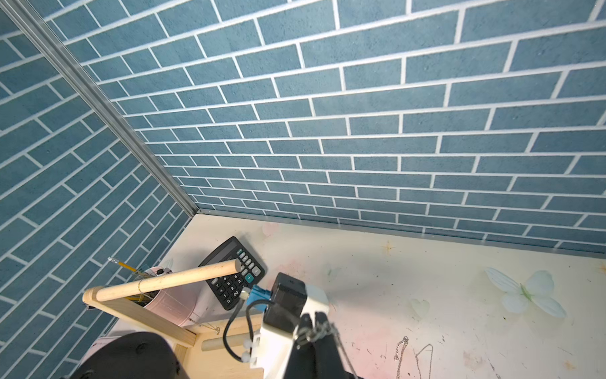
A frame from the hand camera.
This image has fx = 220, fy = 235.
pixel (296, 48) z-depth - 0.36 m
pixel (91, 309) depth estimate - 0.60 m
3D dist pixel (296, 48) to pixel (298, 72) - 0.03 m
depth reading for pixel (298, 72) - 0.39 m
